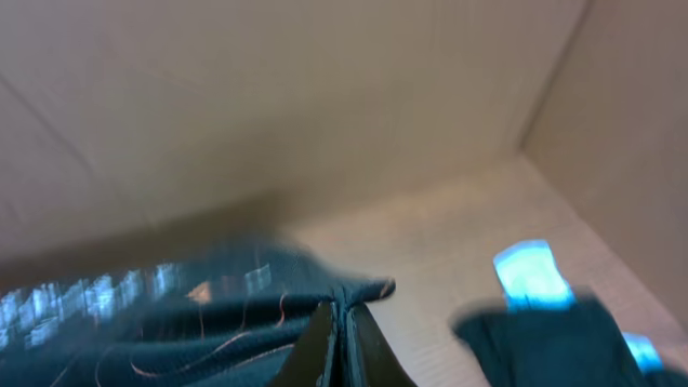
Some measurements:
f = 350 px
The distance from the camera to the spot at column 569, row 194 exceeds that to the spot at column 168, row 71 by 26.3 cm.
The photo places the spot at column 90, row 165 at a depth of 39.5 cm.
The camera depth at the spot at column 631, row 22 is 41.9 cm.
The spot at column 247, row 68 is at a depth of 37.1 cm.
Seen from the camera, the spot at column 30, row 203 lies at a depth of 40.7 cm.
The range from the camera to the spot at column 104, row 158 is 39.4 cm.
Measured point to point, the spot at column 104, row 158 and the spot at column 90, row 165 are 1.9 cm apart.
